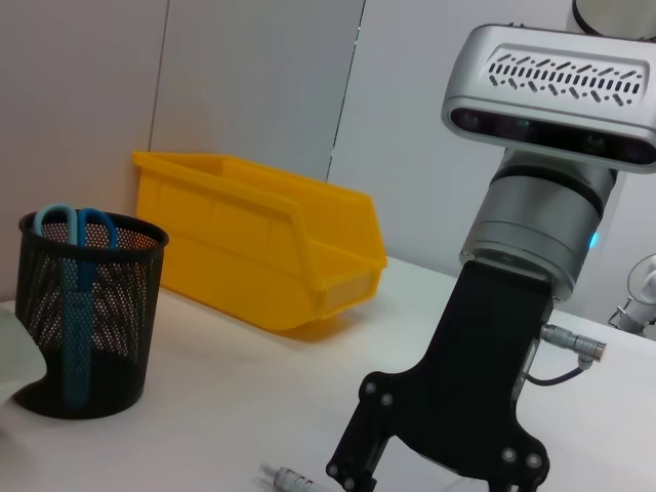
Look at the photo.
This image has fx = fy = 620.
1. How far away does the yellow plastic bin at x=268, y=241 sit from the point where this was shot in centimetres? Answer in a sentence.
Looking through the camera, the yellow plastic bin at x=268, y=241 is about 51.7 cm away.
2. How far away does the spot at pixel x=285, y=33 sit from the point where this was shot in centimetres? Answer in a sentence.
Looking through the camera, the spot at pixel x=285, y=33 is about 74.4 cm away.
3. How far away does the spot at pixel x=21, y=456 sit from the point where this was shot in centimetres? Answer in a sentence.
Looking through the camera, the spot at pixel x=21, y=456 is about 31.9 cm away.
4. How far away does the spot at pixel x=267, y=231 sit from the point where this was shot in centimetres? Answer in a sentence.
Looking through the camera, the spot at pixel x=267, y=231 is about 51.4 cm away.
5. How far away does the spot at pixel x=408, y=122 sit from the point where this was shot in centimetres? Answer in a sentence.
Looking through the camera, the spot at pixel x=408, y=122 is about 90.3 cm away.
